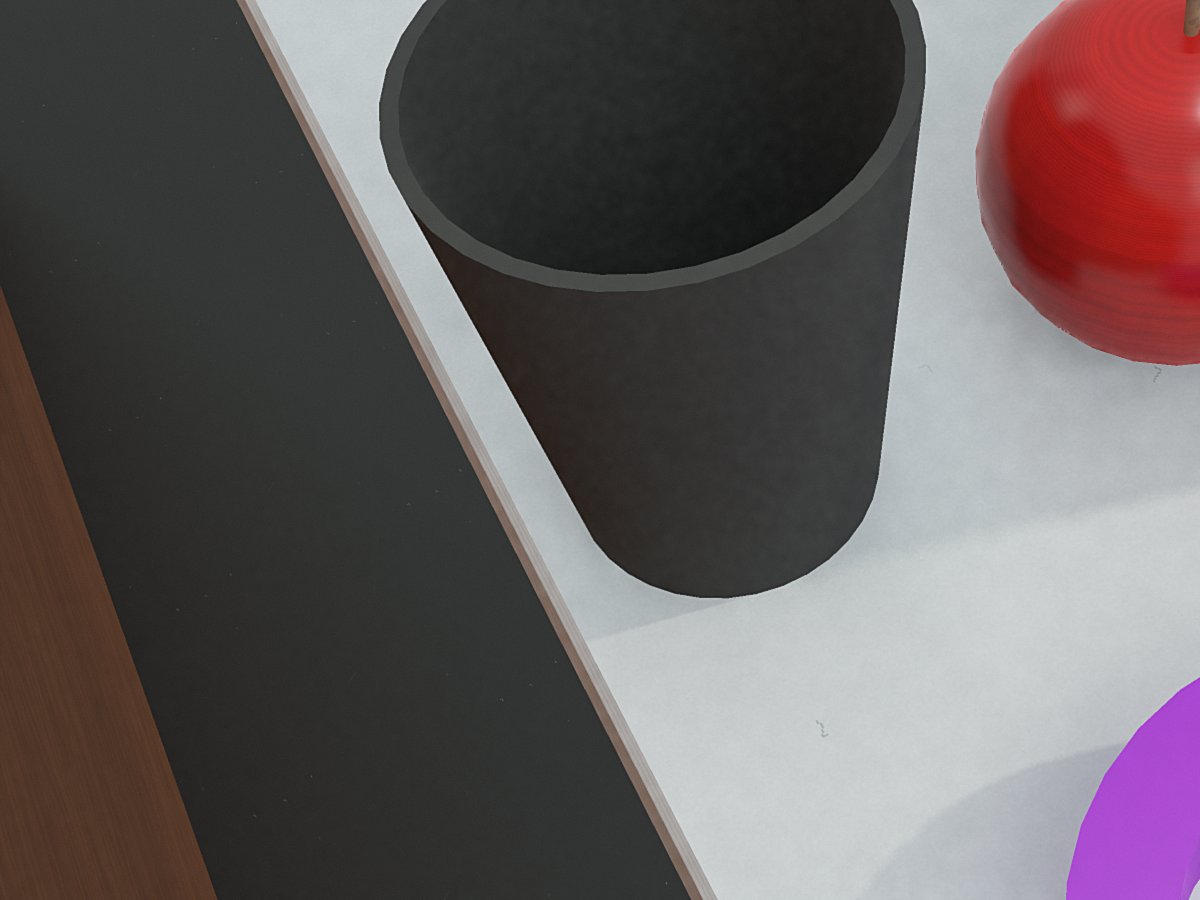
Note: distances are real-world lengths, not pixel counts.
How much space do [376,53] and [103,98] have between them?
4.437 ft

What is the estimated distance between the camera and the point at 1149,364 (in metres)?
0.40

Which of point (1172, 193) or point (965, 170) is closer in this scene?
point (1172, 193)

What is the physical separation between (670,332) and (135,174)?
4.829 ft

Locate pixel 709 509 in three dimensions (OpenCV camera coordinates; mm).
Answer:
(18, 10, 352)

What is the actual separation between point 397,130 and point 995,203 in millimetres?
114

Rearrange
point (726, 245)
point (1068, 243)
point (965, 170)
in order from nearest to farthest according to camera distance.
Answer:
point (1068, 243), point (726, 245), point (965, 170)

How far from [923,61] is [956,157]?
12.8 centimetres

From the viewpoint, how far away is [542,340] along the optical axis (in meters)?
0.31

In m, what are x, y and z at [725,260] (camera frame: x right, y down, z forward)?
(0.017, -0.026, 0.294)

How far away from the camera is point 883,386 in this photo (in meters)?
0.36

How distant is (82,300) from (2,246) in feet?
0.32

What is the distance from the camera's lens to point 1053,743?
358 millimetres

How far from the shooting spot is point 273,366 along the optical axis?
5.163 feet

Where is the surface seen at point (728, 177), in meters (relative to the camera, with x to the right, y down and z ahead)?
(0.023, -0.048, 0.378)

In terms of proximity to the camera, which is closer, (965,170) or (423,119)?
(423,119)

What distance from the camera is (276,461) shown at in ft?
5.00

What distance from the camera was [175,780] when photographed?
138.9 cm

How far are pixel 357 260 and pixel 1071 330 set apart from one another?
1.27 meters

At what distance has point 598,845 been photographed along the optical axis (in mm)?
1315

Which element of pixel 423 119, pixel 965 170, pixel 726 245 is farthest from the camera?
pixel 965 170

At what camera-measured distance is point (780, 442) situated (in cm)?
33.8

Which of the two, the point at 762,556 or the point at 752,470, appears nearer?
the point at 752,470
